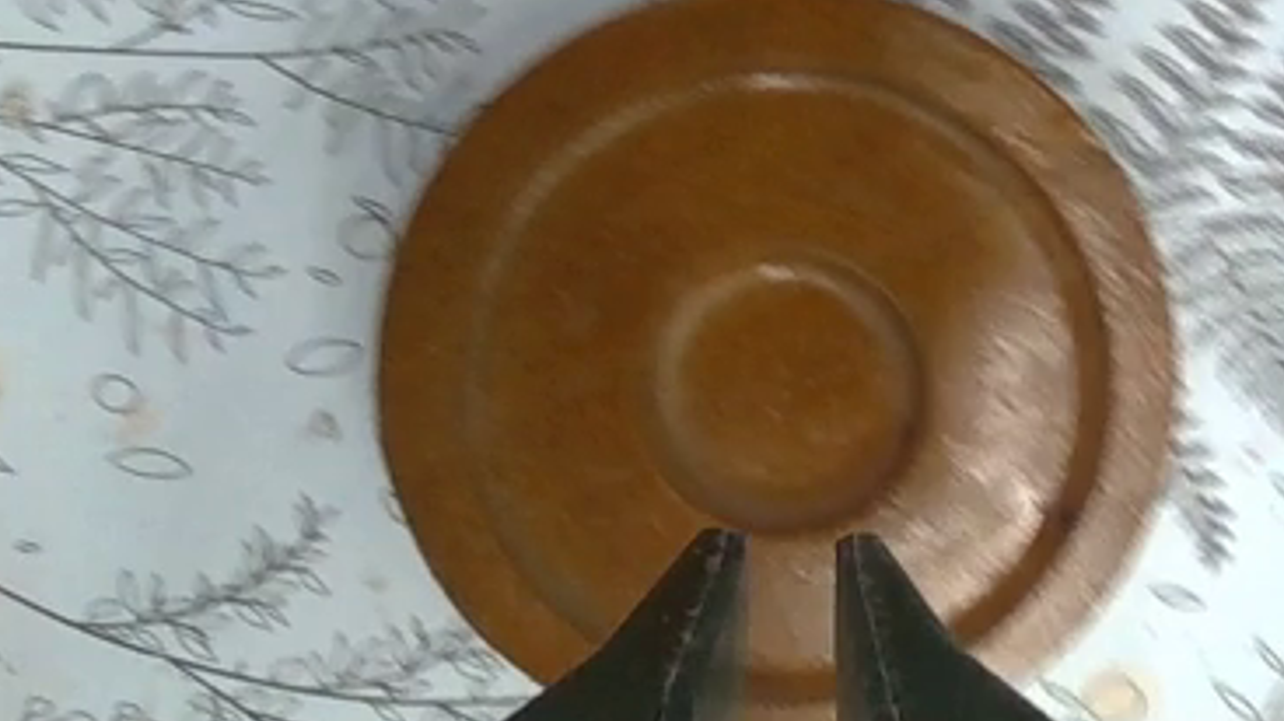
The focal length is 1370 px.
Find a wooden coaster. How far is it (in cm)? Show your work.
Location: (781, 267)
Opposite edges: (406, 232), (1157, 491)
Size in pixels = √((1157 - 406)² + (491 - 232)²) = 794 px
True size ≈ 11.0 cm
Distance = focal length · true size / size in pixels = 1370 · 11.0 / 794 = 19.0 cm
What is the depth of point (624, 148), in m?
0.18
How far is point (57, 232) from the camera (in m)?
0.19
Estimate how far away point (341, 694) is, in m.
0.21
